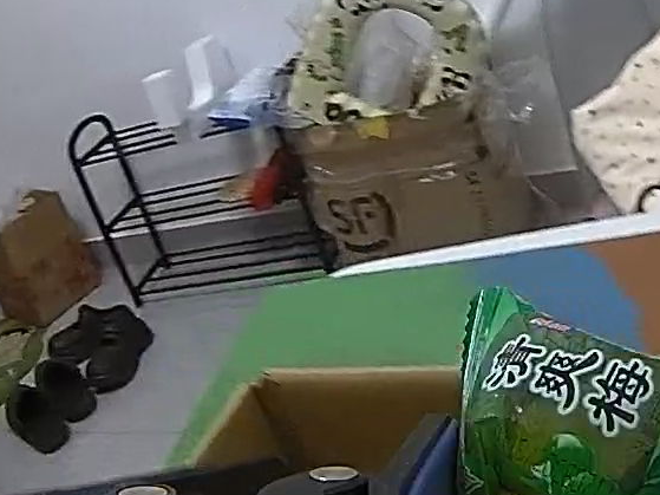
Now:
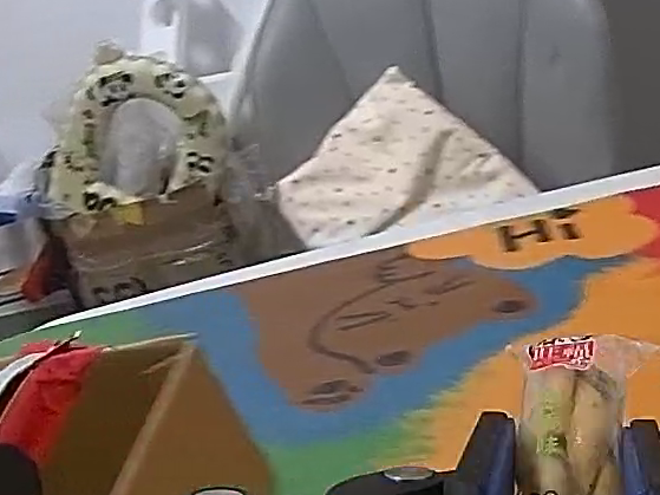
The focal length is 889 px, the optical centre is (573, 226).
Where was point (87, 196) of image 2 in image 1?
[329, 107]
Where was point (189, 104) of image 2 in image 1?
[448, 18]
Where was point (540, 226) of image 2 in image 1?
out of view
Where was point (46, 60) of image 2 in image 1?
out of view
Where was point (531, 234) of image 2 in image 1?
out of view
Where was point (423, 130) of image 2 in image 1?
out of view
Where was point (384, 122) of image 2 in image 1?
out of view
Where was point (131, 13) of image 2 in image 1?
out of view
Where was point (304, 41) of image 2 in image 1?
out of view
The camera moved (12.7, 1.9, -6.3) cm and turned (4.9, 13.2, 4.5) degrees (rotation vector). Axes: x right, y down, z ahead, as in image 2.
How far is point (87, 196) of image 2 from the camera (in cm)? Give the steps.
Same point in image 1: (329, 107)
Lens distortion: too large to triangulate
Depth by eye ≈ 167.1 cm
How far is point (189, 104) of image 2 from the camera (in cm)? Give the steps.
Same point in image 1: (448, 18)
Lens distortion: too large to triangulate
Depth by eye ≈ 162.0 cm
